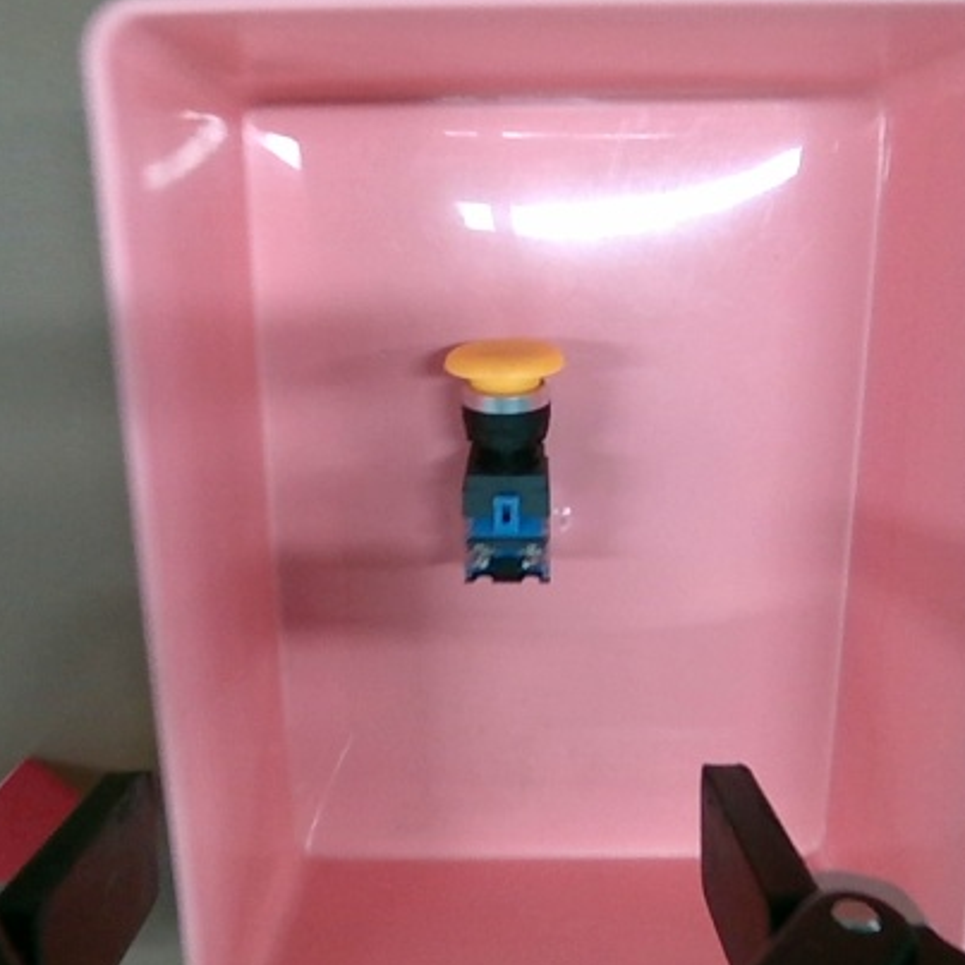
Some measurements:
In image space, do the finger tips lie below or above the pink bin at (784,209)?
below
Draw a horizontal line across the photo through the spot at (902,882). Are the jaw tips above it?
yep
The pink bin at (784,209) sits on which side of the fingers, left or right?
right
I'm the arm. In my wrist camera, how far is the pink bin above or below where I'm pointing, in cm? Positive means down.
-12.2
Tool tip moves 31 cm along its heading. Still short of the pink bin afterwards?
nope
